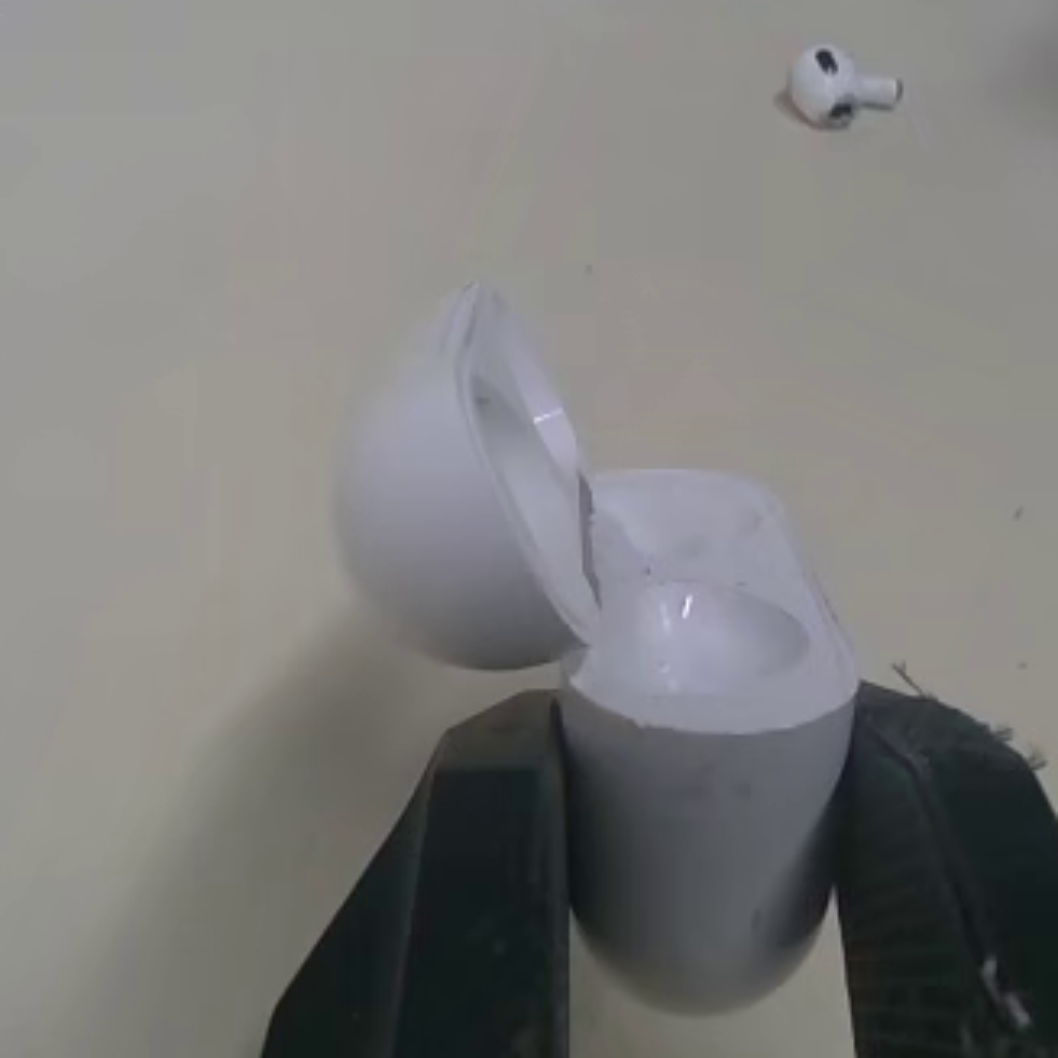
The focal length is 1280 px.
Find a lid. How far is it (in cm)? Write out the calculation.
Pixel: (461, 493)
Opposite edges: (421, 330), (500, 667)
Size in the image = sqrt((500 - 421)^2 + (667 - 330)^2) = 346 px
True size ≈ 2.4 cm
Distance from the camera = focal length * true size / size in the image = 1280 * 2.4 / 346 = 8.9 cm
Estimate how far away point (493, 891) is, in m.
0.068
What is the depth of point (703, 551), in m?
0.097
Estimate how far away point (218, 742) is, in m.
0.148
